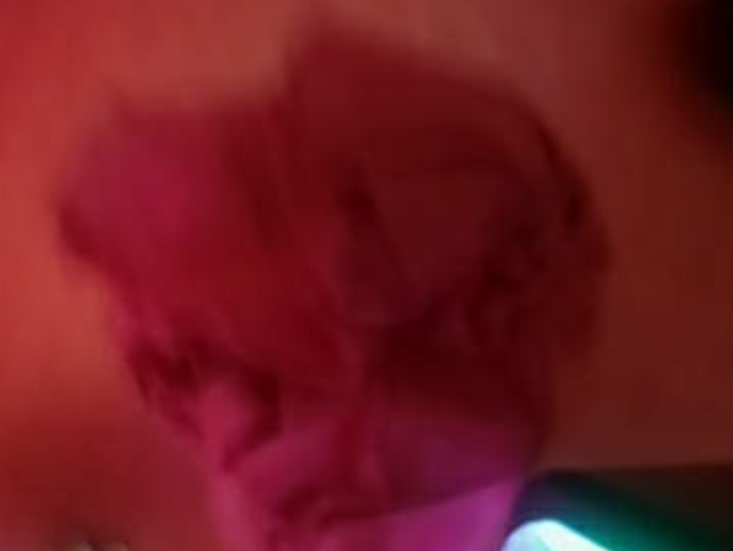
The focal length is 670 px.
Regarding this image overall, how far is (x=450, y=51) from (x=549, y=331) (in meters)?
0.036

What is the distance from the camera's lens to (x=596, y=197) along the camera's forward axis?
0.277ft

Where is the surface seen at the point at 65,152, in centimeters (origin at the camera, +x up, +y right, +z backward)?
(1.7, -3.9, -8.5)

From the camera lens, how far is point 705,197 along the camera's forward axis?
8.4 cm

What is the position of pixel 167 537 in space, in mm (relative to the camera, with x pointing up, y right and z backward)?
(-37, -28, -88)

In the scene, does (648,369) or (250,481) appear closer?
(250,481)

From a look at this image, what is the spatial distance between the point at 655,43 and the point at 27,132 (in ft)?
0.258

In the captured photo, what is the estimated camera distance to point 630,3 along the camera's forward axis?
0.273ft

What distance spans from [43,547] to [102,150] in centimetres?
5.8

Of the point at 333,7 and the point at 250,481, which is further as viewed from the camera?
the point at 333,7

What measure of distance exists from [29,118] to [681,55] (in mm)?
81

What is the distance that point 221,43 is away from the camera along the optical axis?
8.4 centimetres

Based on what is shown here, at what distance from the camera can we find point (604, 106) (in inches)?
3.30

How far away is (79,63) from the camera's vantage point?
84mm

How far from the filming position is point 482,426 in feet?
0.187

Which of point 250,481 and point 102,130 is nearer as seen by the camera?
point 250,481

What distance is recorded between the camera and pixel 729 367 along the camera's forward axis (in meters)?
0.086

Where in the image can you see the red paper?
(345, 369)
